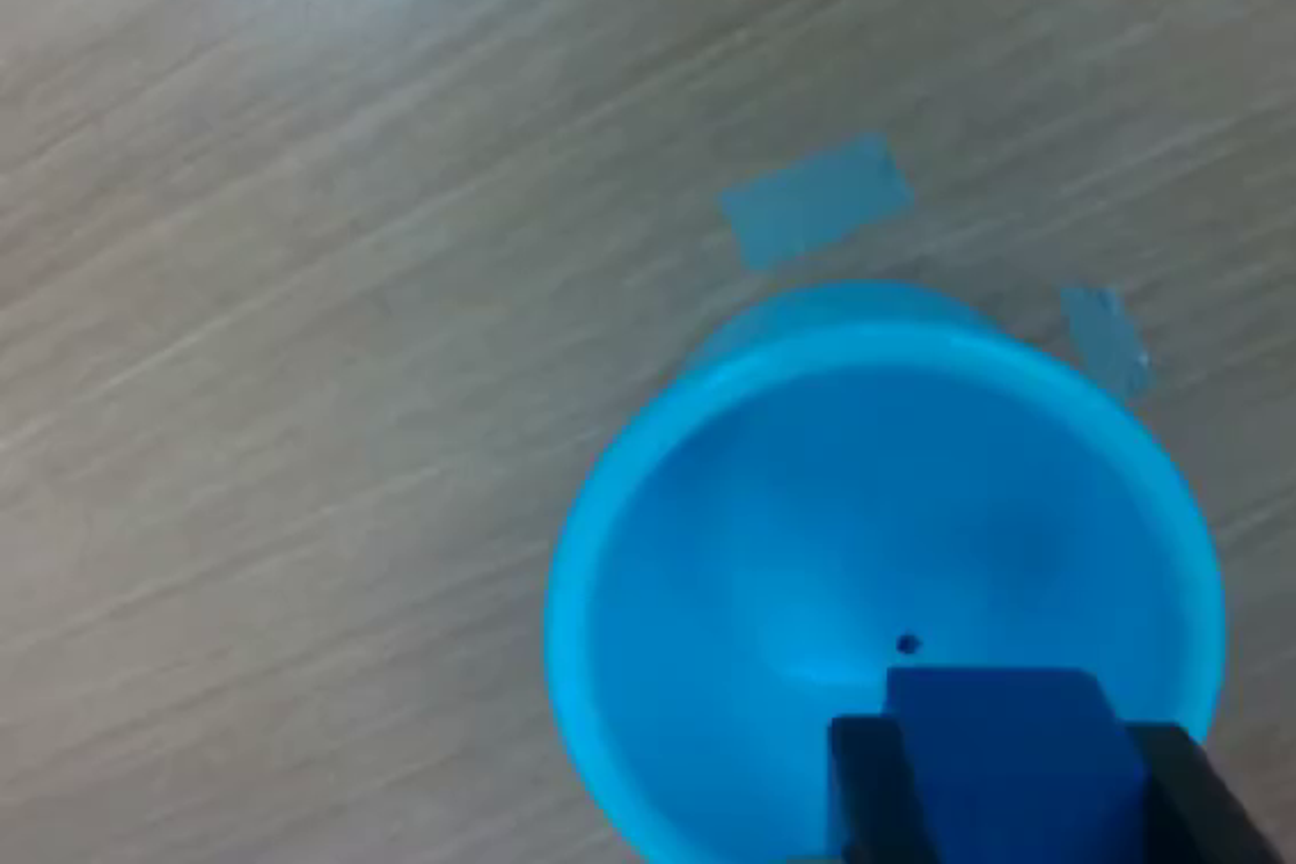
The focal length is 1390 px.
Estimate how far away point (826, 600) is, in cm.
27.6
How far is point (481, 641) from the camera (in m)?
0.29
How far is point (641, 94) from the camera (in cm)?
26.1
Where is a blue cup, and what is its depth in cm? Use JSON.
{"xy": [872, 485], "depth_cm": 27.0}
